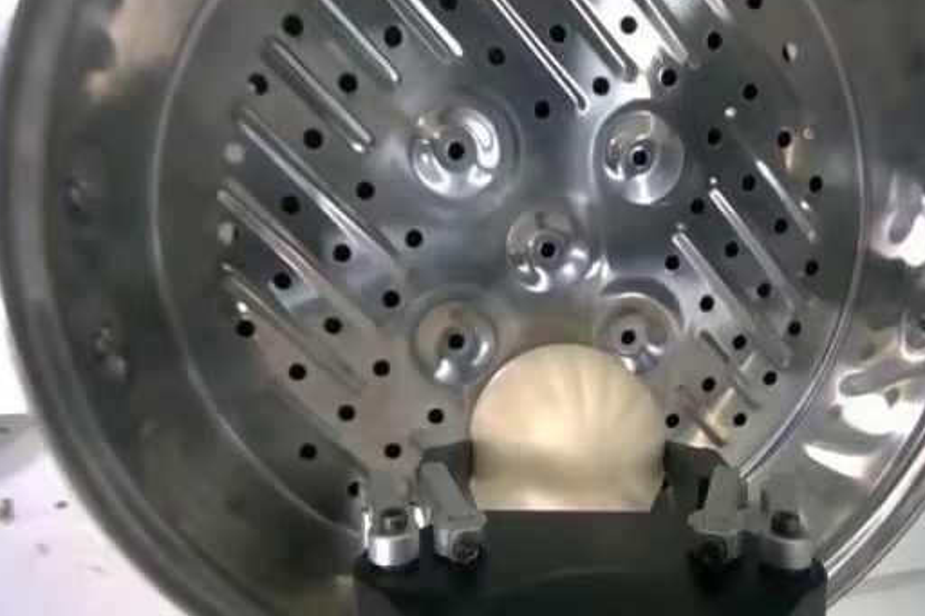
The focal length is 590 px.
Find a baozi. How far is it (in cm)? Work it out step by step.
Position in the image: (559, 429)
Endpoints: (470, 427), (665, 427)
Size in pixels = 665 − 470 = 195 px
Real size ≈ 7.6 cm
Distance from the camera = focal length × real size / size in pixels = 590 × 7.6 / 195 = 23.0 cm
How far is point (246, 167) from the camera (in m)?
0.227
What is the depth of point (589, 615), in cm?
12.6
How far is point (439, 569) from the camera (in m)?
0.140
